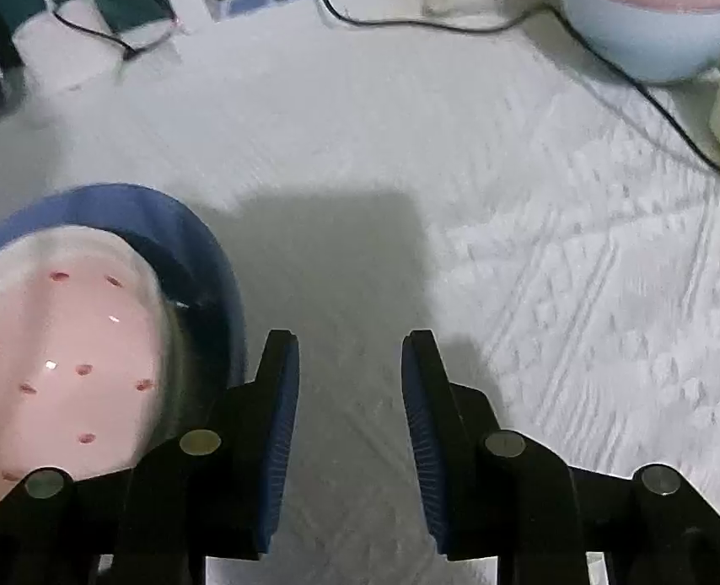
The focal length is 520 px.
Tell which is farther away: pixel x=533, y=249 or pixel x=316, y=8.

Pixel x=316, y=8

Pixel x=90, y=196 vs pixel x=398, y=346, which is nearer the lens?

Pixel x=90, y=196

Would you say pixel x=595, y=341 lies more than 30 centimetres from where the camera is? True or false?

False

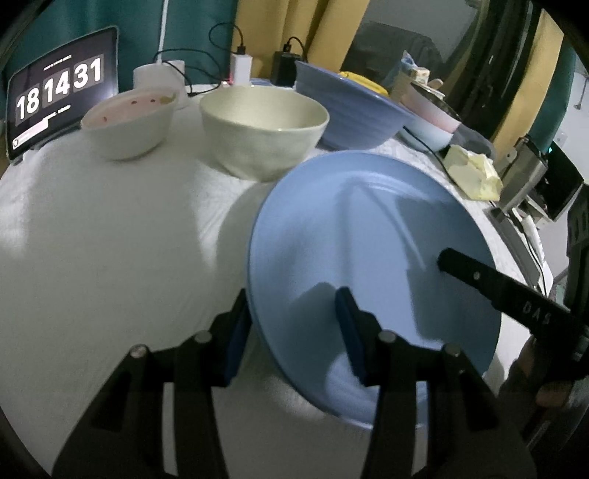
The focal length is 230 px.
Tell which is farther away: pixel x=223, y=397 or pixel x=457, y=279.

Pixel x=457, y=279

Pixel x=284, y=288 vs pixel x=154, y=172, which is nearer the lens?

Pixel x=284, y=288

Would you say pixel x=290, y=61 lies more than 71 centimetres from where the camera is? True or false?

False

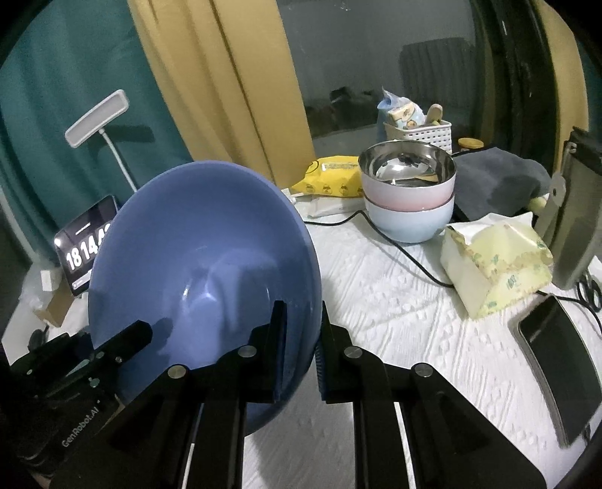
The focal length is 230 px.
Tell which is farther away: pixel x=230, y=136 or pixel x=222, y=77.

Pixel x=230, y=136

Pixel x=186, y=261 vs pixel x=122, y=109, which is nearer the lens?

Pixel x=186, y=261

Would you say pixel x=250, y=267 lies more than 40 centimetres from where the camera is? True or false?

False

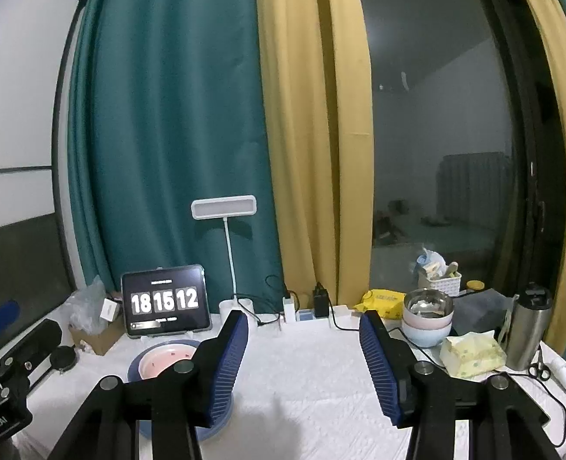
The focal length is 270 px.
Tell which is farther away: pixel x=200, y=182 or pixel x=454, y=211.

Pixel x=454, y=211

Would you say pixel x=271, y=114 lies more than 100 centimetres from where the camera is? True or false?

False

